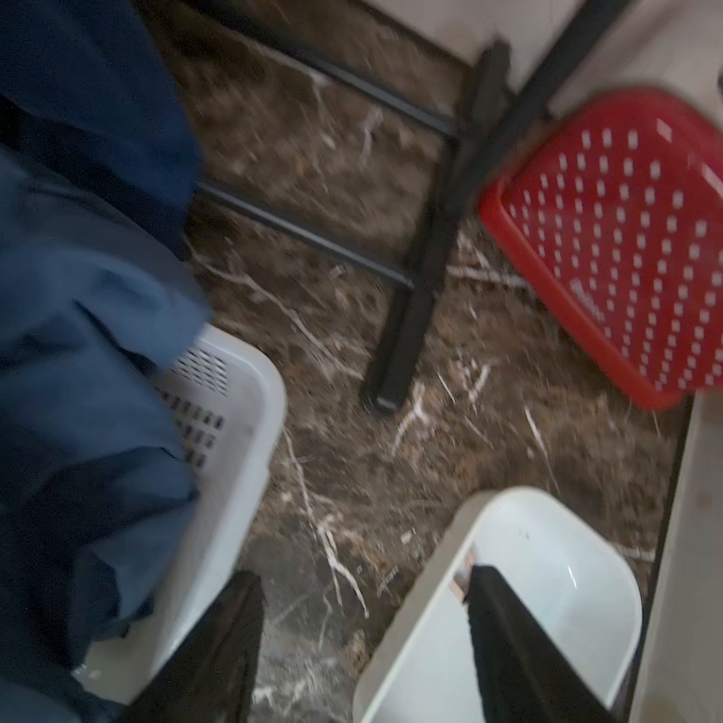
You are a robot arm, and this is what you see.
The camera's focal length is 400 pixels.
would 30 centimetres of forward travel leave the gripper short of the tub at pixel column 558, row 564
No
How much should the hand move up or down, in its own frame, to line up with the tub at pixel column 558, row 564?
Down by 24.5 centimetres
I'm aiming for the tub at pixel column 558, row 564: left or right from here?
right
